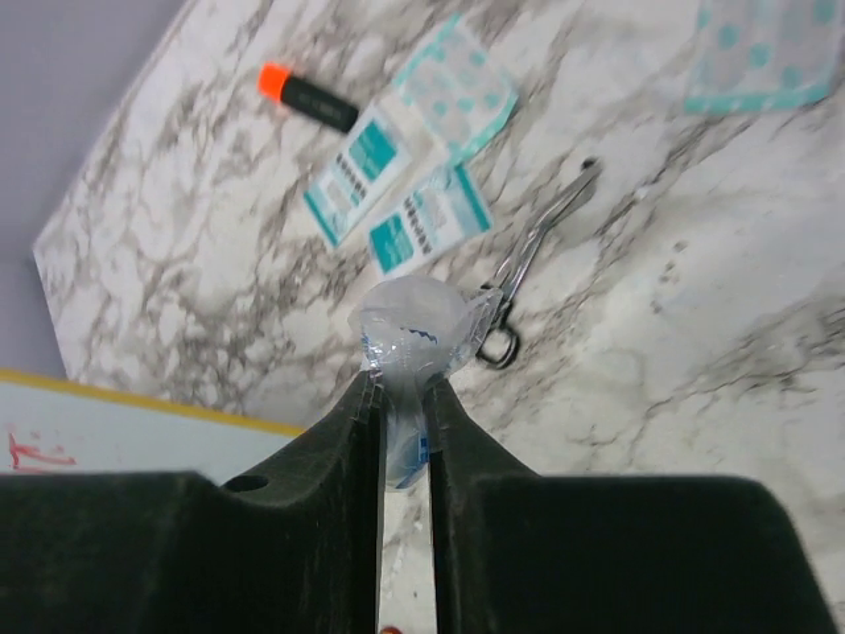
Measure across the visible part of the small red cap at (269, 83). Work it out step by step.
Physical size: about 2.7 cm
Edge pixels: (265, 95), (278, 65)
Size in the image = sqrt((278 - 265)^2 + (95 - 65)^2) = 33 px
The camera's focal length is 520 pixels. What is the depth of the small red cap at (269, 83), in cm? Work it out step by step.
Distance = focal length * physical size / size in the image = 520 * 2.7 / 33 = 42.5 cm
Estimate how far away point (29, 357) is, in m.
0.717
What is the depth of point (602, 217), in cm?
30.3
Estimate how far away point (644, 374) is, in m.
0.295
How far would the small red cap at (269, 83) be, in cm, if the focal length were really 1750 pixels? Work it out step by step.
Distance = focal length * physical size / size in the image = 1750 * 2.7 / 33 = 143.2 cm
